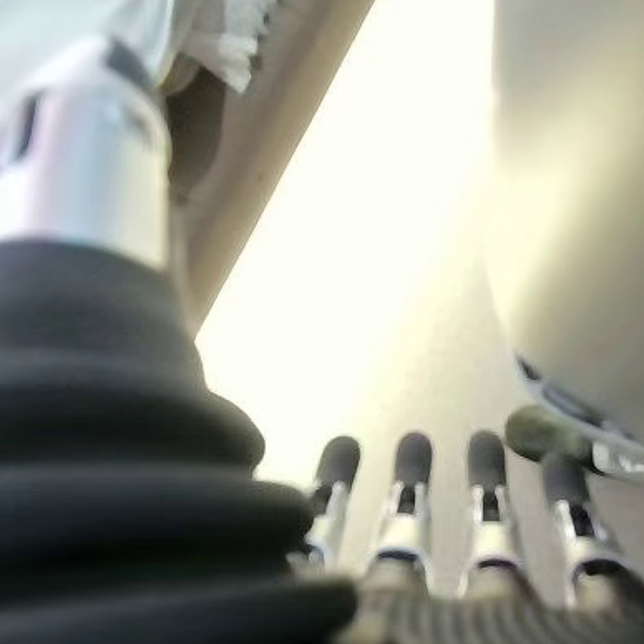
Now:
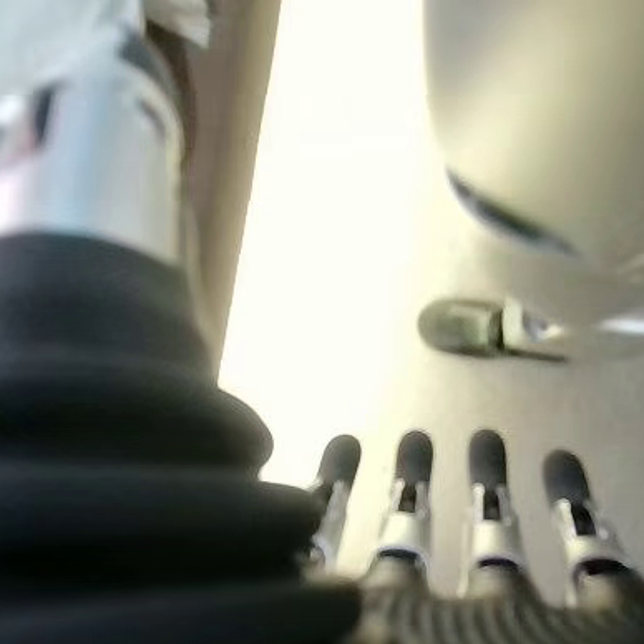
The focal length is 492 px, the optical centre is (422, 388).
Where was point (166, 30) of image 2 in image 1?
[214, 77]
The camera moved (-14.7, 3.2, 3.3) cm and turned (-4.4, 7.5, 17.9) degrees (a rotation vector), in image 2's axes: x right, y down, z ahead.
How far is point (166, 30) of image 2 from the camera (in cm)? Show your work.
Same point in image 1: (214, 77)
Lens distortion: small
Without the rotation = (214, 77) rotated by (4.4, -7.5, -17.9) degrees = (14, 95)
Disparity in x = 14 − 166 = -152 px
Pixels from centre = 14 − 422 = -408 px
Depth = (focal length × move right − pixels from centre × move ahead) ÷ disparity = (492 × (-14.7) − (-408) × 3.3) ÷ (-152) = (-7232.4 − (-1346.4)) ÷ (-152) = -5886 ÷ (-152) = 38.7 cm
